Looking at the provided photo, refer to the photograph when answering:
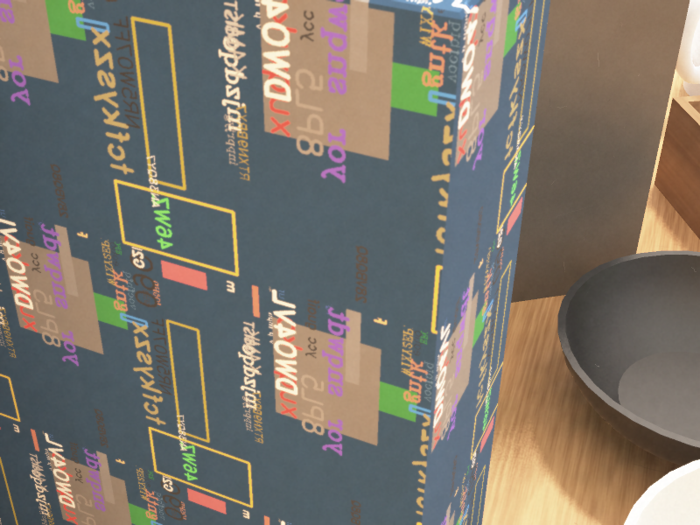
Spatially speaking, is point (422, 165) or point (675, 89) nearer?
point (422, 165)

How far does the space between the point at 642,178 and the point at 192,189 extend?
27.9cm

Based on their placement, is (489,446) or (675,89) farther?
(675,89)

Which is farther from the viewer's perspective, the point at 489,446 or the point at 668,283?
the point at 668,283

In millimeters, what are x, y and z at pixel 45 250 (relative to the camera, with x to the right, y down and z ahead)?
(-71, -3, 239)

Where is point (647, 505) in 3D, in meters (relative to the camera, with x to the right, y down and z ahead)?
(0.091, 0.075, 0.318)

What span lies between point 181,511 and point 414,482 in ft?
0.248

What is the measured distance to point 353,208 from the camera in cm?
19.5

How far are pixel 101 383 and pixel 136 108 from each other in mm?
84

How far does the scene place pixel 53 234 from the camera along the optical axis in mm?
235

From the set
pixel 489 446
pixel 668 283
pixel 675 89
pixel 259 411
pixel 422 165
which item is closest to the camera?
pixel 422 165

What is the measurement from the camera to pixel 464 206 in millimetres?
197

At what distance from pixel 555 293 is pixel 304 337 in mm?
267

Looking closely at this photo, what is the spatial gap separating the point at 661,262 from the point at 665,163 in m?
0.117

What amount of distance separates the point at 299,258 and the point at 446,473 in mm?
73

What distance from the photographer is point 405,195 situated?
0.188 m

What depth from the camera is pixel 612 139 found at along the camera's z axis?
1.391 ft

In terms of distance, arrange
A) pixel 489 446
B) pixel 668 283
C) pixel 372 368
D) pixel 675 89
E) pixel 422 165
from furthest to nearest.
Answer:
pixel 675 89 > pixel 668 283 > pixel 489 446 > pixel 372 368 > pixel 422 165

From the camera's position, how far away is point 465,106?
0.592 ft

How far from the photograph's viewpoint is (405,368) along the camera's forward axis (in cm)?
21.1

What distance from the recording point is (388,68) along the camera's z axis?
175 mm

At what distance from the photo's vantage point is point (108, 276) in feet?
0.771

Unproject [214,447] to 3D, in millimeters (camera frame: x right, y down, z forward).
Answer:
(-33, 45, 253)
